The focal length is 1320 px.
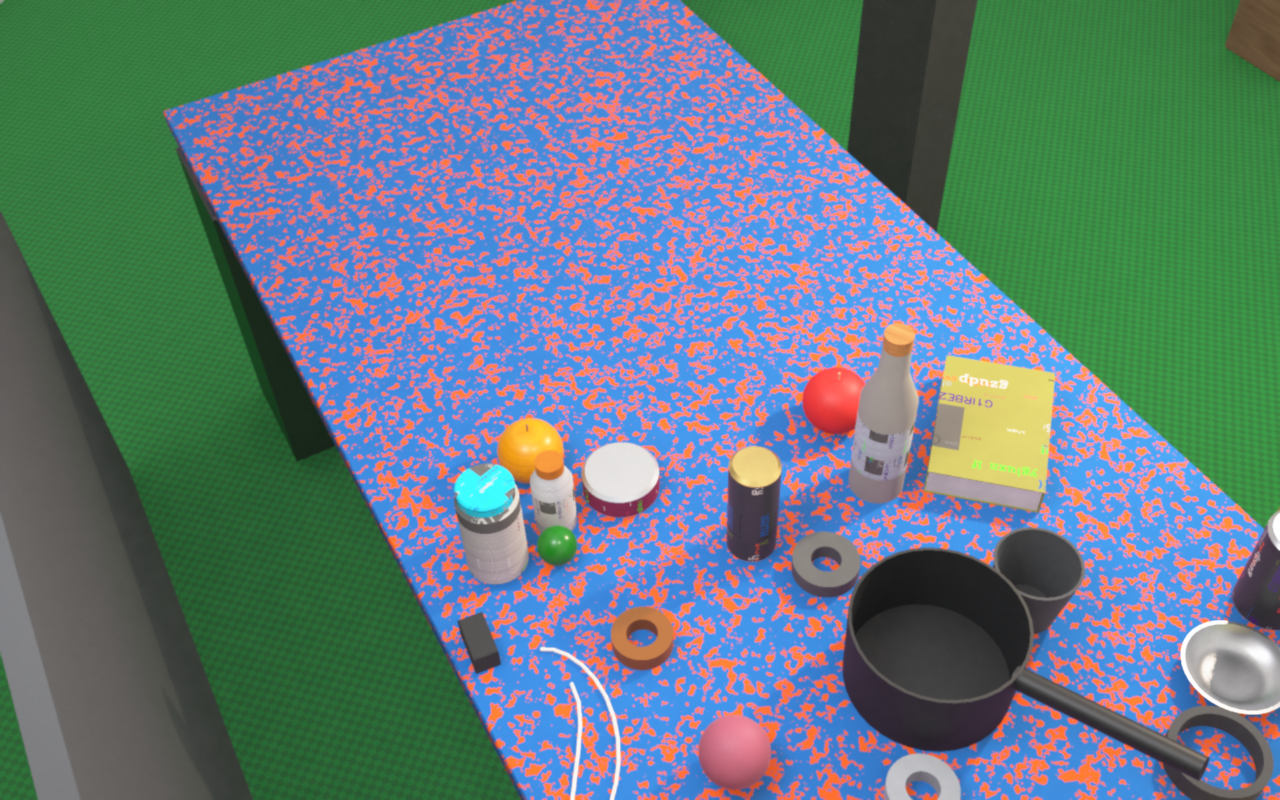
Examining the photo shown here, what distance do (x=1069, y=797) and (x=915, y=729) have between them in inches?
5.96

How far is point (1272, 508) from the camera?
2.278 metres

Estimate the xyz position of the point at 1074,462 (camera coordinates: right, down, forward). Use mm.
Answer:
(485, 70, 1471)

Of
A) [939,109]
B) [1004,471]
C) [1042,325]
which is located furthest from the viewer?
[1042,325]

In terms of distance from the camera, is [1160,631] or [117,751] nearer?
[117,751]

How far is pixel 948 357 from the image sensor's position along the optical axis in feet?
5.046

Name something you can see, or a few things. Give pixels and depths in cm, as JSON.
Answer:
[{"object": "bowl", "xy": [1233, 666], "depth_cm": 128.8}, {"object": "book", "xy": [992, 434], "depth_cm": 145.7}]

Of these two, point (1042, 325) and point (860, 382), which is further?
point (1042, 325)

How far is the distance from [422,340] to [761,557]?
526mm

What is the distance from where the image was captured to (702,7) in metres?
3.419

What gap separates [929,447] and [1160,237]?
153.1 cm

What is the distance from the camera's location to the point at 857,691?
1.250 metres

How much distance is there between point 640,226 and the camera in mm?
1768

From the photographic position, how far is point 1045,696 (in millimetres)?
1171

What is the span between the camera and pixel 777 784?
1224 mm

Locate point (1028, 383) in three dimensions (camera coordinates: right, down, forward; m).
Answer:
(0.444, -0.019, 1.506)

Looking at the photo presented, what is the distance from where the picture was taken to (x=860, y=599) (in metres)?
1.283

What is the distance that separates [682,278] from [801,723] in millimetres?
643
